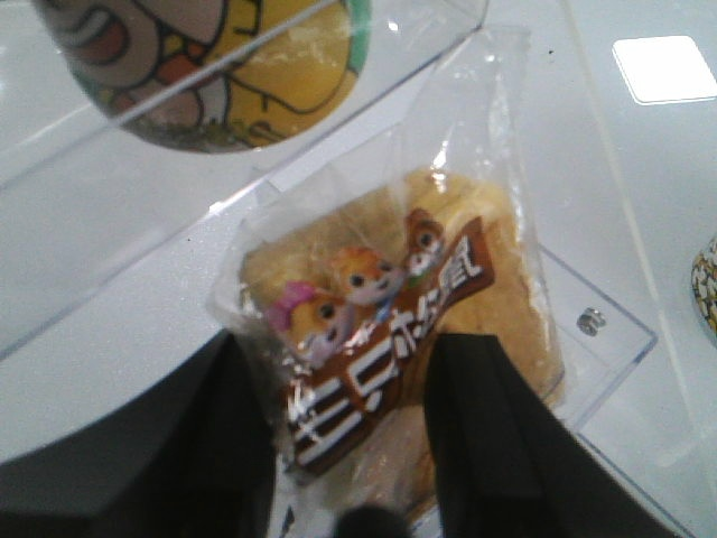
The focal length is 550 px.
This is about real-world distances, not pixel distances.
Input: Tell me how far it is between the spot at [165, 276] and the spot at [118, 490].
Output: 10.8 in
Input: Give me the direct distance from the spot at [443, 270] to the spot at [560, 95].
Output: 12.8 in
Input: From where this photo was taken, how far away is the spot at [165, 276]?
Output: 12.7 in
